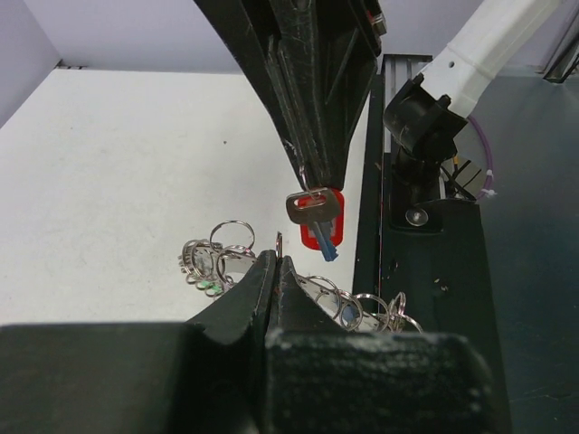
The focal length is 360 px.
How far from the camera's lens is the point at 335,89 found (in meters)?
0.17

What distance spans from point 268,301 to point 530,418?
1.319ft

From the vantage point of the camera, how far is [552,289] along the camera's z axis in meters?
0.42

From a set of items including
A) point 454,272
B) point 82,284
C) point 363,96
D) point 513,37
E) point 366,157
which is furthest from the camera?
point 366,157

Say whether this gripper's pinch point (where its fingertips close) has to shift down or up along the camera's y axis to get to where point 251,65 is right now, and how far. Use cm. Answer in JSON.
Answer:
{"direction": "up", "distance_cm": 8.7}

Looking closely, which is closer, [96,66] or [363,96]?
[363,96]

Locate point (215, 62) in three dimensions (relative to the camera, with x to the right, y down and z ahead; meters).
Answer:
(-0.156, -0.343, 0.767)

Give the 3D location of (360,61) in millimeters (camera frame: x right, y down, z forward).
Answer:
(37, -81, 180)

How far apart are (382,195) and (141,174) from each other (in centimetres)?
38.6

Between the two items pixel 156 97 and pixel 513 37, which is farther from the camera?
pixel 156 97

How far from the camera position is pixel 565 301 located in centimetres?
41.5

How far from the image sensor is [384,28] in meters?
0.18

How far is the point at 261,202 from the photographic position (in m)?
0.53

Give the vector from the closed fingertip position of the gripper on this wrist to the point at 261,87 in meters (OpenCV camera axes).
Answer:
(-0.007, -0.078, 0.012)

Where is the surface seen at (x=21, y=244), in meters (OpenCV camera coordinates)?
(-0.399, 0.035, 0.527)

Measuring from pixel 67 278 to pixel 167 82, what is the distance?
17.13 inches

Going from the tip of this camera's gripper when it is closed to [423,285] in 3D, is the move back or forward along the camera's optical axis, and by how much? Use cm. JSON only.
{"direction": "forward", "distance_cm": 29.1}

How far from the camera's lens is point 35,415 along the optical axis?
29 millimetres

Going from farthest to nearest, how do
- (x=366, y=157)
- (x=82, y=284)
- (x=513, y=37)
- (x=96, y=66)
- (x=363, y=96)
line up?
(x=96, y=66)
(x=366, y=157)
(x=82, y=284)
(x=513, y=37)
(x=363, y=96)

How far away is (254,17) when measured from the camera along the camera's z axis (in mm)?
152

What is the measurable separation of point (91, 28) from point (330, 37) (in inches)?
31.36

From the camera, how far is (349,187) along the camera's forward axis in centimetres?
53.6

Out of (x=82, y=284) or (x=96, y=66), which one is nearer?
(x=82, y=284)

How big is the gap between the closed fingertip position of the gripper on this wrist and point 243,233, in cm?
35.9

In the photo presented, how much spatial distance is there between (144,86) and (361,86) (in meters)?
0.67

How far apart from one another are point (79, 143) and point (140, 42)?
10.84 inches

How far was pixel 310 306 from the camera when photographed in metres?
0.09
